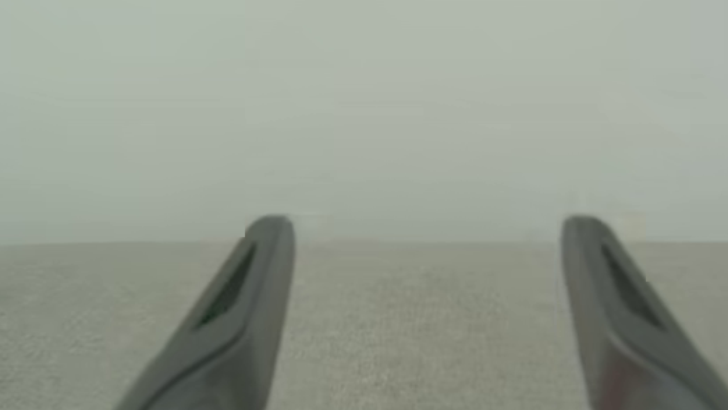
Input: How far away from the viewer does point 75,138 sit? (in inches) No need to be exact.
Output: 30 in
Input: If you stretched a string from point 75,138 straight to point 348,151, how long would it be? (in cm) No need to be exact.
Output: 30 cm
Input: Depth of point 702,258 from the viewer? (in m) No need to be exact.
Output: 0.44 m
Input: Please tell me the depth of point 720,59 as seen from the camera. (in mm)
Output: 585 mm
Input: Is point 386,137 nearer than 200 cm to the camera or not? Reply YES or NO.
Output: YES
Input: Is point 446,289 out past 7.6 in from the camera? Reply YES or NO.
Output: YES
